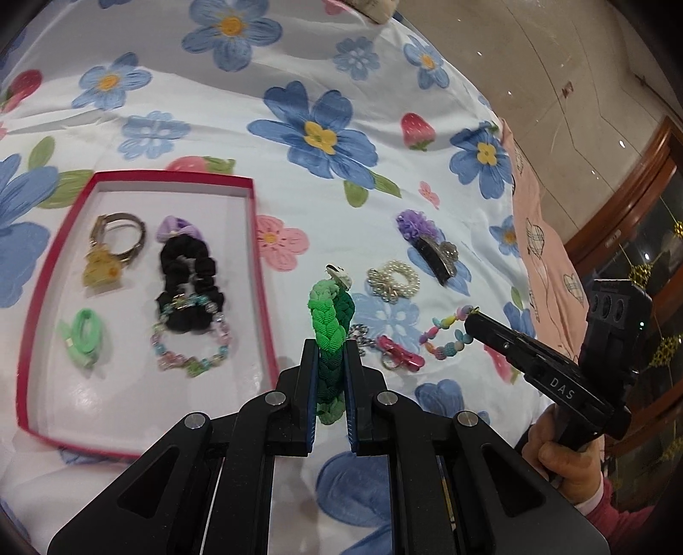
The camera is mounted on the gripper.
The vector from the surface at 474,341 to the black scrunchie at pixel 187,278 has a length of 39 cm.
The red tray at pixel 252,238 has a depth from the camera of 26 cm.
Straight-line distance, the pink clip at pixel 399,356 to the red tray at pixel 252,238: 20 cm.
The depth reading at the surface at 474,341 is 36 cm.
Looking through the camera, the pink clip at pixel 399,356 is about 27 cm away.
